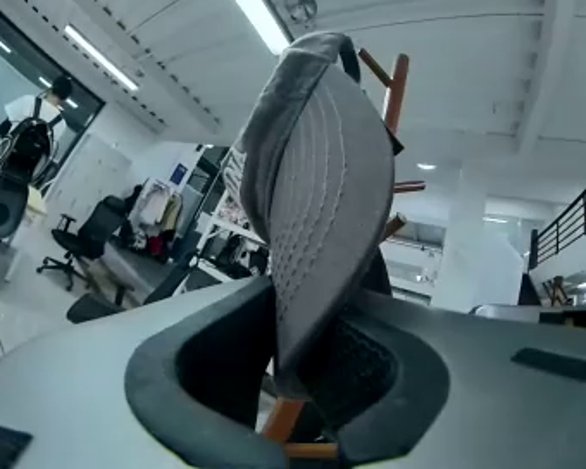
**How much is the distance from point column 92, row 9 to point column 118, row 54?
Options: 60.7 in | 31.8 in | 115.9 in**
31.8 in

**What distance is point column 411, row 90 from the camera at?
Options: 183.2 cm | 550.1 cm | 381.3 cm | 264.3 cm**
183.2 cm

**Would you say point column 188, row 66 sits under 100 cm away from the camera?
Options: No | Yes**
No

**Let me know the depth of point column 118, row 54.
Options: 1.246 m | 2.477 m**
2.477 m

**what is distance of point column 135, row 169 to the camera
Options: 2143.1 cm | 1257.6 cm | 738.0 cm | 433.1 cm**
433.1 cm

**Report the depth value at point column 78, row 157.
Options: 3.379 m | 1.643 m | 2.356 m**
3.379 m

